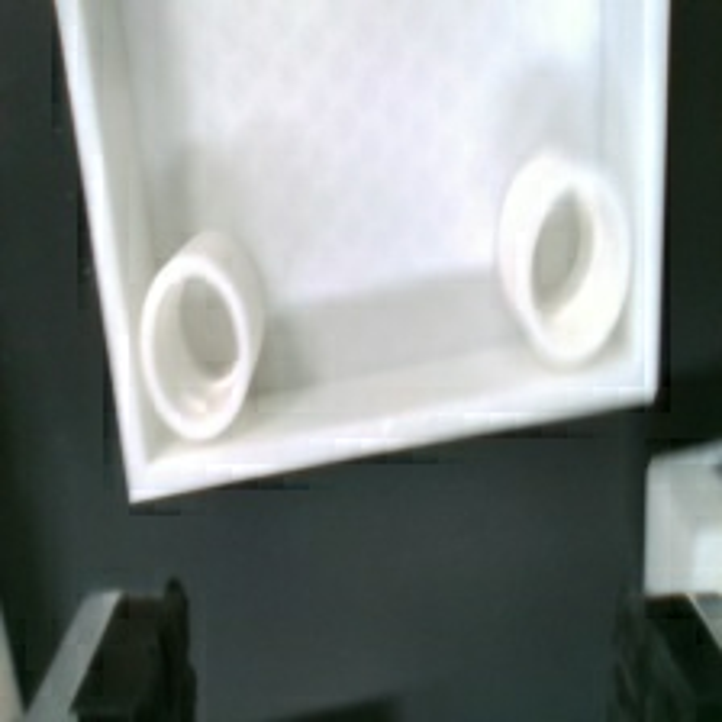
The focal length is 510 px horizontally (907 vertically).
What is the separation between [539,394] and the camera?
0.156 metres

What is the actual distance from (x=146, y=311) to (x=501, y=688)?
0.156 metres

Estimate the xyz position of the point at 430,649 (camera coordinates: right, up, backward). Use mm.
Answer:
(25, -66, -202)

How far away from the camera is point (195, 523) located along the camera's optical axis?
7.50 inches

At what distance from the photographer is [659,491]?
0.186 meters

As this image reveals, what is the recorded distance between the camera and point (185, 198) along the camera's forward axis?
167mm

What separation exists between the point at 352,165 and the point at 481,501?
0.279ft

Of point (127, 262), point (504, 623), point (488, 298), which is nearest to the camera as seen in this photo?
point (127, 262)

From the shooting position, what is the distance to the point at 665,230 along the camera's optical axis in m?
0.176

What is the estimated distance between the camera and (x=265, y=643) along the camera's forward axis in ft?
0.657

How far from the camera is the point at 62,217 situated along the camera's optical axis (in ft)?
0.557

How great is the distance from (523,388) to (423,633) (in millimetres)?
76

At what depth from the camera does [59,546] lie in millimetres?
191

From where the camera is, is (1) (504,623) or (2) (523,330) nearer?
(2) (523,330)

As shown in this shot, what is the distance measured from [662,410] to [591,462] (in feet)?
0.089

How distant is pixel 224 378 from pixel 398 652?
93 mm

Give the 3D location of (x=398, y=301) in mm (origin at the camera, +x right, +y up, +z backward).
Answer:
(11, 11, -175)

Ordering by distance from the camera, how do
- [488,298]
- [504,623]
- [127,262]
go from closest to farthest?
1. [127,262]
2. [488,298]
3. [504,623]

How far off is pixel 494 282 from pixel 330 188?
59 millimetres

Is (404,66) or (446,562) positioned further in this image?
(446,562)

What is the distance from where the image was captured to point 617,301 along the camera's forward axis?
0.153 metres

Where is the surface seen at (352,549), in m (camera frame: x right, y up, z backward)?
(-0.005, -0.042, -0.194)

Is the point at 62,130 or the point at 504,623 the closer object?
the point at 62,130
